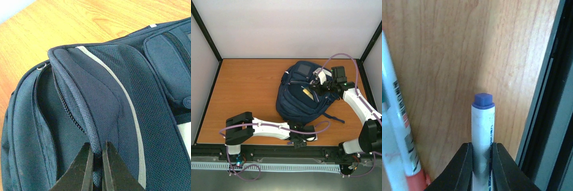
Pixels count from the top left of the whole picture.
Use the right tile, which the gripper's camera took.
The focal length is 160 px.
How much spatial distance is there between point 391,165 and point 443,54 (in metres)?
0.08

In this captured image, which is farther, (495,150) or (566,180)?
(566,180)

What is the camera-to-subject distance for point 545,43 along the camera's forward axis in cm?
9.0

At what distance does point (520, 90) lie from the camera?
0.312 ft

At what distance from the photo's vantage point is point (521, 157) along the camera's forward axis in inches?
4.12

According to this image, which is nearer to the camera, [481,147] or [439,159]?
[481,147]

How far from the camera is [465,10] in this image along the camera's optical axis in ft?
0.30

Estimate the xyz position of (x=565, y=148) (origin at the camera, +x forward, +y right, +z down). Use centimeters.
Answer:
(9.8, 5.7, 3.4)

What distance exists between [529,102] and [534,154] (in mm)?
36

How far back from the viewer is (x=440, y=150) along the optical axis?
4.22 inches

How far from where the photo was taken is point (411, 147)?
0.328 feet

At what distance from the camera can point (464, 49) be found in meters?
0.09

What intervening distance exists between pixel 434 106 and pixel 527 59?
6.5 cm

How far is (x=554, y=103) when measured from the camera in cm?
9.4

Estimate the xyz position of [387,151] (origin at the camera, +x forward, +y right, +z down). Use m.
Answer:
(0.099, -0.057, 0.035)

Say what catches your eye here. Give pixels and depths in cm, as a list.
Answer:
- red-capped marker (385,87): 9.3 cm
- dark rail (562,103): 9.4 cm
- blue-capped marker (483,119): 8.1 cm
